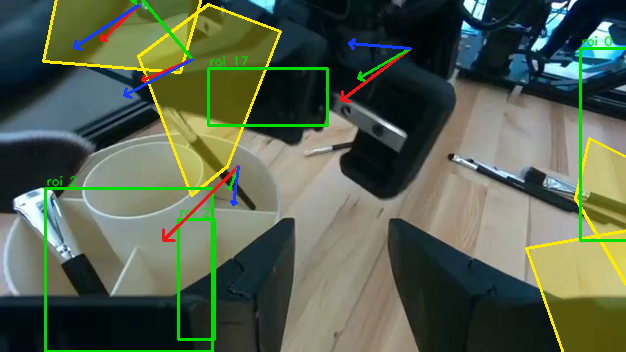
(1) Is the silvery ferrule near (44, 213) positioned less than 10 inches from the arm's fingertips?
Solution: yes
